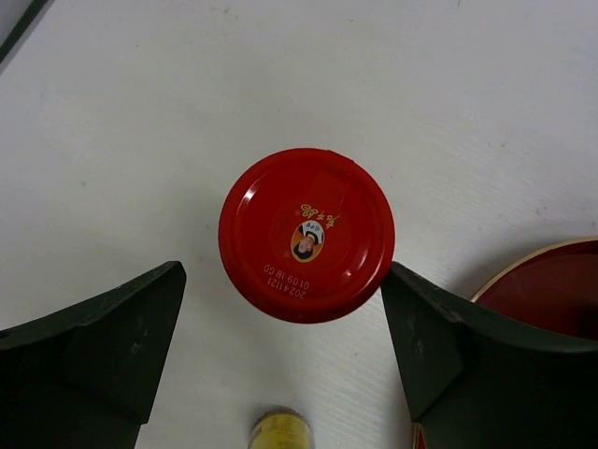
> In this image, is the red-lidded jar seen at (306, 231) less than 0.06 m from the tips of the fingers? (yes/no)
Yes
